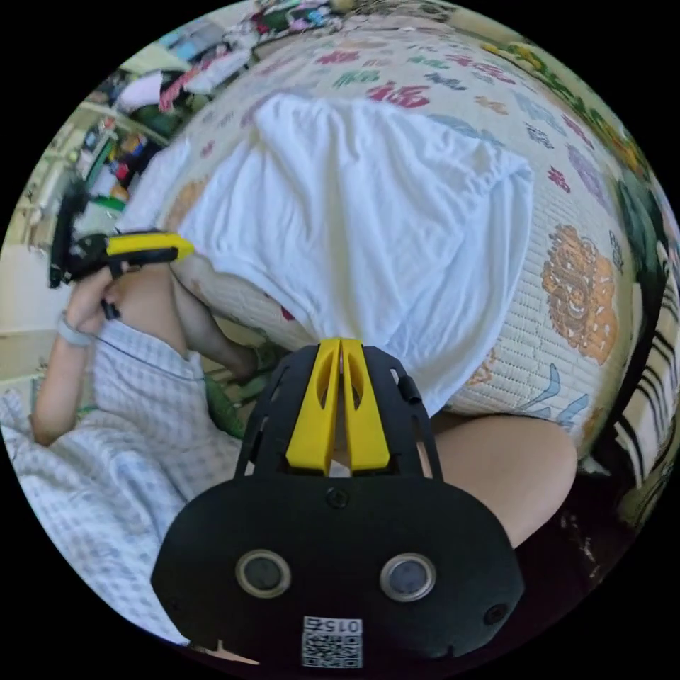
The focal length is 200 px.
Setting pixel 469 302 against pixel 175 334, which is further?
pixel 175 334

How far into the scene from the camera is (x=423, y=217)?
168 millimetres

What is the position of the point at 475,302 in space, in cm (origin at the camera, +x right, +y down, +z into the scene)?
(13.1, -4.0, 16.5)

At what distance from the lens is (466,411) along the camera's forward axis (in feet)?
0.650

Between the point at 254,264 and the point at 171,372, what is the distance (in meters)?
0.205

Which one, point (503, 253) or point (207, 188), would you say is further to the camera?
point (207, 188)

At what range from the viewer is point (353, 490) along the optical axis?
0.152 ft

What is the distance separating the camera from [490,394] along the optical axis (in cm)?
16.8

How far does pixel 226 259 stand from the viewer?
241 mm

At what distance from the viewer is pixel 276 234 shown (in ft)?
0.713

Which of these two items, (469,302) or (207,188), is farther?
(207,188)

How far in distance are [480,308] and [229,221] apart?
0.347 m

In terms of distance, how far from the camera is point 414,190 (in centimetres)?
16.8

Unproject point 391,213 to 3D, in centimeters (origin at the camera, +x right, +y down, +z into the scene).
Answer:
(5.3, -13.7, 17.9)

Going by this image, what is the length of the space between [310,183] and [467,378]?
0.944 feet

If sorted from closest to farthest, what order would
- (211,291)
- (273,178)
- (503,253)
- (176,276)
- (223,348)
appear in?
(503,253)
(273,178)
(211,291)
(176,276)
(223,348)

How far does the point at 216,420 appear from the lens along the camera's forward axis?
0.860 ft

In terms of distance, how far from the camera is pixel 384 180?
6.98 inches

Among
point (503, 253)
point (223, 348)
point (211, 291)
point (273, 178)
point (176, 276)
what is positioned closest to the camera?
point (503, 253)

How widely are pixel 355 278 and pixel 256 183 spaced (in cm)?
22.3

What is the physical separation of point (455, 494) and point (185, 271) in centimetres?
44.3

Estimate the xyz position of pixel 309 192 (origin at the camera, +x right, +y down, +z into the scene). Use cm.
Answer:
(-4.0, -18.8, 20.3)

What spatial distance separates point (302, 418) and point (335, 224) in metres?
0.206
